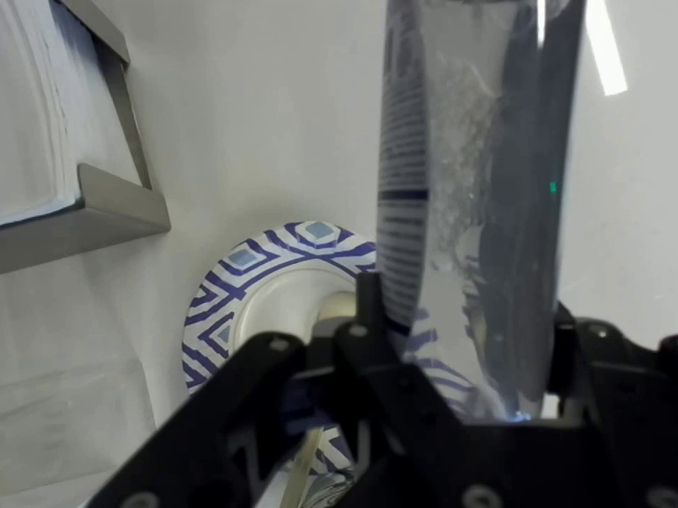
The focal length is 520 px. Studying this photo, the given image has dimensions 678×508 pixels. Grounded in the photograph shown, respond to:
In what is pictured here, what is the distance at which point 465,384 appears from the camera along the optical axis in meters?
0.138

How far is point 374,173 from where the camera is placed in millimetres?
352

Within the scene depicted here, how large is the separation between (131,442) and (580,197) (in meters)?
0.345

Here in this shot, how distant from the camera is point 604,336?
0.123 meters

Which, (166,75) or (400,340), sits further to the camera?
(166,75)

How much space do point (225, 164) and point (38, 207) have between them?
14.7 cm

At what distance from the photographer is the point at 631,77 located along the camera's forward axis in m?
0.353

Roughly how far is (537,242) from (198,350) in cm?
24.0

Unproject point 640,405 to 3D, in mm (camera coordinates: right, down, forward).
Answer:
(54, 27, 91)

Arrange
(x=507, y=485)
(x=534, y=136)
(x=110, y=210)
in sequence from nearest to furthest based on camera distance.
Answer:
(x=507, y=485), (x=534, y=136), (x=110, y=210)

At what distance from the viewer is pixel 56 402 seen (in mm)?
350

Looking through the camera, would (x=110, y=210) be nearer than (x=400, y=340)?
No

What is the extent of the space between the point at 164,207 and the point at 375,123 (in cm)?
15.3

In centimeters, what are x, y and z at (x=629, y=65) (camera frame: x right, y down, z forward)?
(20.1, -13.1, 35.4)

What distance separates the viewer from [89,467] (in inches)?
13.61

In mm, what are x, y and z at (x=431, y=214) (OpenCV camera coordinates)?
(24, -10, 132)

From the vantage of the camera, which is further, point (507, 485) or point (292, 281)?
point (292, 281)

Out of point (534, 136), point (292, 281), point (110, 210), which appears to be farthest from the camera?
point (292, 281)

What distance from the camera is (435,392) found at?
0.312 feet

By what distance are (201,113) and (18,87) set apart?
0.135 m

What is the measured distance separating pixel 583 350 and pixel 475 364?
0.097 feet

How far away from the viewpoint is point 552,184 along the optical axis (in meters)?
0.124

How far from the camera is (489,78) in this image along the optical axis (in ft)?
0.404
